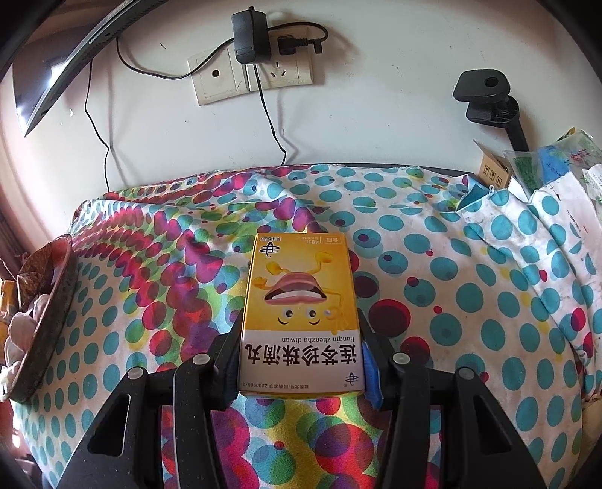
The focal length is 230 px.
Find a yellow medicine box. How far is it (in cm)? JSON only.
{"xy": [301, 340], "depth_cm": 9.0}
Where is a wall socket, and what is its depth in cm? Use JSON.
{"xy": [222, 78], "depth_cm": 23.2}
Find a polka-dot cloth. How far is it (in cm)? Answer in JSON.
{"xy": [454, 296], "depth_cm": 14.0}
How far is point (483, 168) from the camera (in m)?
0.255
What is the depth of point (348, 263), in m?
0.116
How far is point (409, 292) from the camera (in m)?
0.150
